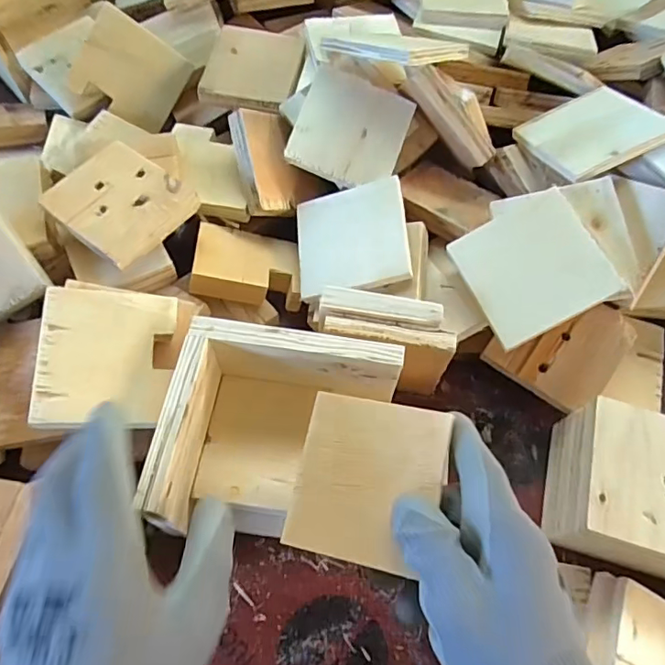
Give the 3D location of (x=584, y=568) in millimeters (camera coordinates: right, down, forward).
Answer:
(174, 162, 365)

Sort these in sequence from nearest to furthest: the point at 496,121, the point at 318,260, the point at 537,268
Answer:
the point at 537,268, the point at 318,260, the point at 496,121

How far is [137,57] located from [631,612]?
1.935 feet

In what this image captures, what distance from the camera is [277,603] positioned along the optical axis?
0.357 metres

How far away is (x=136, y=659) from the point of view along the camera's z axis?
23.3 centimetres

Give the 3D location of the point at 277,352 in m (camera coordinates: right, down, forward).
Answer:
(-0.036, 0.013, 0.353)

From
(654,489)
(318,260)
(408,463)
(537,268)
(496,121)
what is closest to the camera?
(408,463)

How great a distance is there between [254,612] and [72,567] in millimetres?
159

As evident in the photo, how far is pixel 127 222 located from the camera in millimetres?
396

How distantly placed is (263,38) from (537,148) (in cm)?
28.4

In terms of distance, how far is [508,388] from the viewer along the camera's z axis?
0.437 meters

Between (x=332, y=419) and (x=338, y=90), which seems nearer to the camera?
(x=332, y=419)

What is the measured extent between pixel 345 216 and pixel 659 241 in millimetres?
237

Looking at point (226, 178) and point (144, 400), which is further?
point (226, 178)

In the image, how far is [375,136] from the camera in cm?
45.0

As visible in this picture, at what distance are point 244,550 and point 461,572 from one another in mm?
179

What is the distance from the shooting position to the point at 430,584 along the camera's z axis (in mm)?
252

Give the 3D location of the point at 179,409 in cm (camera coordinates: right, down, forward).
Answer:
(-9.3, 4.7, 32.4)

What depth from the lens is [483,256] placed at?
15.40 inches

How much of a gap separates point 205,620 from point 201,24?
0.552 metres

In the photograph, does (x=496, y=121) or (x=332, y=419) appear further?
(x=496, y=121)

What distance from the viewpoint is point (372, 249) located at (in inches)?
16.38

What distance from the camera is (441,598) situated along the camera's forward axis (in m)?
0.245
